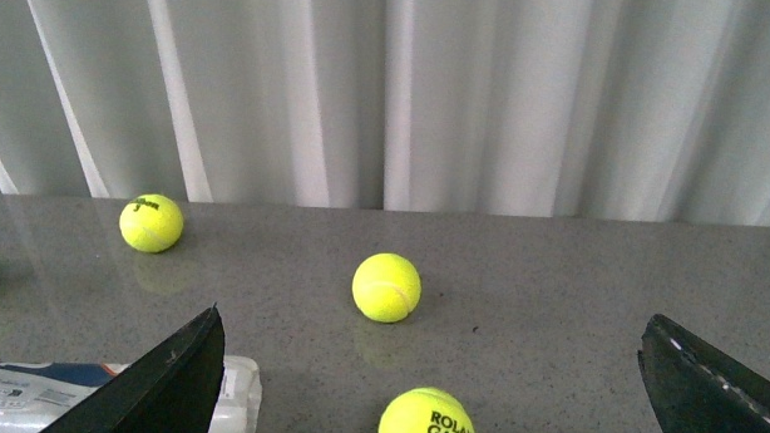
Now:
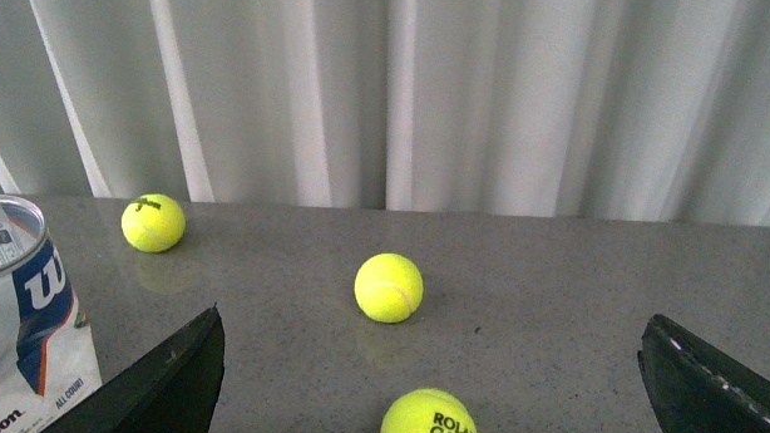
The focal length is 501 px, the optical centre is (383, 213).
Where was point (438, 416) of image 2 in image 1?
[435, 414]
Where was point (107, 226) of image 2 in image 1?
[105, 226]
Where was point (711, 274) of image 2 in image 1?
[708, 273]
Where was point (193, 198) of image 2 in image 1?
[191, 199]
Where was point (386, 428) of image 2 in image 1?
[384, 427]
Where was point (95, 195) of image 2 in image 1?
[93, 195]
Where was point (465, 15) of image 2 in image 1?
[463, 16]
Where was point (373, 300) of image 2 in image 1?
[370, 300]
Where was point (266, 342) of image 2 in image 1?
[264, 341]
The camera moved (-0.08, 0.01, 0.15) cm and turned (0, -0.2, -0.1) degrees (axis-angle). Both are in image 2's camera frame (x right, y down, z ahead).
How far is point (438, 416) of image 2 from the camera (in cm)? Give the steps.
In image 1: (435, 414)
Lens distortion: small
Without the rotation = (435, 414) rotated by (0, 0.2, 0.1) degrees = (436, 414)
Shift in x = 436 - 438 = -2 px, too small to triangulate
Depth ≈ 32.6 cm
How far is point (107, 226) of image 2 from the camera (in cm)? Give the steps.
In image 1: (105, 226)
Lens distortion: small
Without the rotation = (105, 226) rotated by (0, 0.2, 0.1) degrees = (107, 225)
Shift in y = 225 - 226 = -1 px, too small to triangulate
Depth ≈ 65.9 cm
